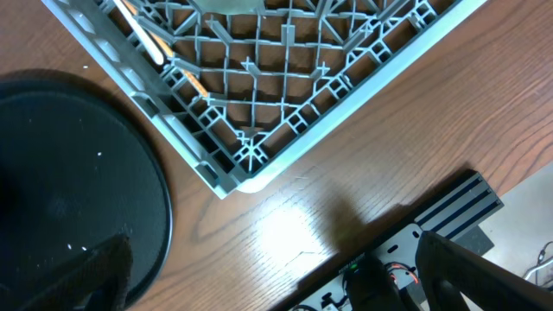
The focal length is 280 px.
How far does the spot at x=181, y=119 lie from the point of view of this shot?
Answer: ~0.342 m
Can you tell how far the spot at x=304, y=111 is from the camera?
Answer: ~0.362 m
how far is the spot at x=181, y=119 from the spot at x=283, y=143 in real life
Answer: ~0.133 m
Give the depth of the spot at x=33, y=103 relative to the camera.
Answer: ~0.381 m
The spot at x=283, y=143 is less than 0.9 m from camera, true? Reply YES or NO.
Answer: YES
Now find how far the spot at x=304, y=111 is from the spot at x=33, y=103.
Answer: ~0.371 m
